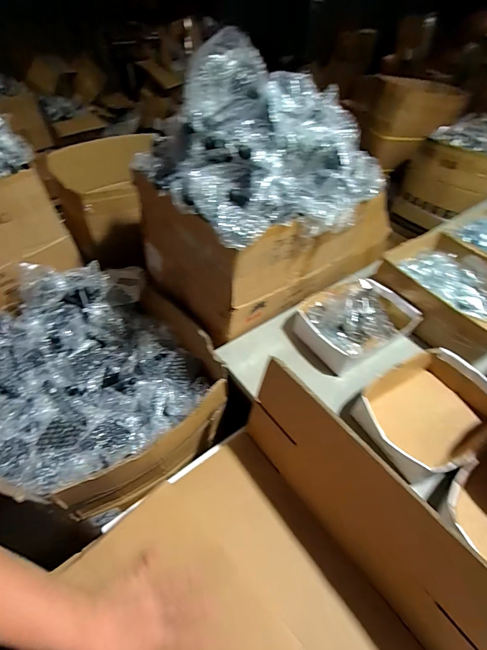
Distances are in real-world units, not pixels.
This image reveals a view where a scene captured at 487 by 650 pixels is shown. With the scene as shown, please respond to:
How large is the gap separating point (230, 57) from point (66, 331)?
0.700 metres

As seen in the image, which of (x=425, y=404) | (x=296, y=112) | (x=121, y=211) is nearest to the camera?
(x=296, y=112)

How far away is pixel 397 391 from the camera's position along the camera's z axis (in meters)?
0.681

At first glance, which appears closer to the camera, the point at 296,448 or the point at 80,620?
the point at 80,620

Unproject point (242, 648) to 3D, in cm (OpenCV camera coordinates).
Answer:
(-0.2, 37.5, 38.2)

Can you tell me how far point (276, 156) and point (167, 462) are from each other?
623mm

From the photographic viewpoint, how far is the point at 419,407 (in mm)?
658

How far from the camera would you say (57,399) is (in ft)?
2.484

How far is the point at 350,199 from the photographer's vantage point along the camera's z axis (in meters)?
0.671

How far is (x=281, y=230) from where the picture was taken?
0.635m

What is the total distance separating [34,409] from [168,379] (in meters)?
0.295

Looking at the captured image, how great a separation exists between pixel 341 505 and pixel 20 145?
106.9 cm

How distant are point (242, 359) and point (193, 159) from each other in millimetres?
407

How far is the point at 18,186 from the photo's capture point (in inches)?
29.91

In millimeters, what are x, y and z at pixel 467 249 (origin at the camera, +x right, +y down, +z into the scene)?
(587, -197, 862)

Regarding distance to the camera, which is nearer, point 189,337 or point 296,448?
point 296,448

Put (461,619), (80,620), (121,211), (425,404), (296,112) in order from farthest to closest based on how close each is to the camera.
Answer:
(121,211) > (425,404) > (296,112) > (461,619) > (80,620)

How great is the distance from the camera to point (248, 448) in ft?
2.237

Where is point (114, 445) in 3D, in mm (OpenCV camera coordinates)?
(-270, 251, 688)

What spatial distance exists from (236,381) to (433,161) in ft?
5.137

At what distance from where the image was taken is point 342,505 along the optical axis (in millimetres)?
627

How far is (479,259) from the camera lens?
0.851m

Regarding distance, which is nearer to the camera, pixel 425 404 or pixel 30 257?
pixel 425 404
